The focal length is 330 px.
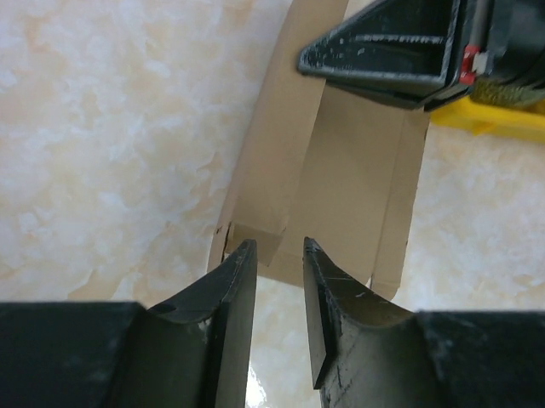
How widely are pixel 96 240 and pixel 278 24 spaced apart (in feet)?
0.944

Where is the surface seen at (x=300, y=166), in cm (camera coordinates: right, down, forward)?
(1.3, -2.1, 18.6)

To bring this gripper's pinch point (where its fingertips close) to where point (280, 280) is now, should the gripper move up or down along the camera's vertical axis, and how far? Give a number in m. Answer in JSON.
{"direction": "down", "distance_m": 0.052}

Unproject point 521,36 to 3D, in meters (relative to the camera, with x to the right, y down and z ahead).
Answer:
(0.133, -0.091, 0.179)

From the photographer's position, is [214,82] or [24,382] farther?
[214,82]

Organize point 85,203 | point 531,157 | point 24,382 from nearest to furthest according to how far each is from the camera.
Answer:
point 24,382 → point 85,203 → point 531,157

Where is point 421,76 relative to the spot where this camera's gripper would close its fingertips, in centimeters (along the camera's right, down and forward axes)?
(7.7, -8.8, 2.9)

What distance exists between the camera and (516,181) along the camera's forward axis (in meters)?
0.398

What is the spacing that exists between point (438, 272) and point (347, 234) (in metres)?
0.111

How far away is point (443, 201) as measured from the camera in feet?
1.208

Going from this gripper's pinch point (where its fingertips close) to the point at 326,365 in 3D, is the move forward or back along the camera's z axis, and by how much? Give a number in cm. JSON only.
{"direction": "back", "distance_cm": 7.7}

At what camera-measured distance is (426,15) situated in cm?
18.4

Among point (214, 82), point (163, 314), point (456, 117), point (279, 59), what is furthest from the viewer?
point (456, 117)

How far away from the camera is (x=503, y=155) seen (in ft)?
1.315

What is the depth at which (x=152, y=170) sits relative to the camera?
0.991 feet

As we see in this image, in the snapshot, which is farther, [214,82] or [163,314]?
[214,82]

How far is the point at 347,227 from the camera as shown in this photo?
0.334 m

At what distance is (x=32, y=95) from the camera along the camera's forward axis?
0.951 feet

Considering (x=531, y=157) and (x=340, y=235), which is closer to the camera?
(x=340, y=235)

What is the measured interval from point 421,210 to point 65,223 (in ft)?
1.132

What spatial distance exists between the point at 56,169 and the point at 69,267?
85 millimetres

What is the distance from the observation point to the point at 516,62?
188 mm

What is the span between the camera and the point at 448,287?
0.349 meters

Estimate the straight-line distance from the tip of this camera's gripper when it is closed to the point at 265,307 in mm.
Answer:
171

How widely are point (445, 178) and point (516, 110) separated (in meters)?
0.096

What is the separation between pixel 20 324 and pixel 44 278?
11.34 inches

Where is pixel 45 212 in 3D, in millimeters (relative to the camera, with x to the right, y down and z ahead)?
(-194, 6, 275)
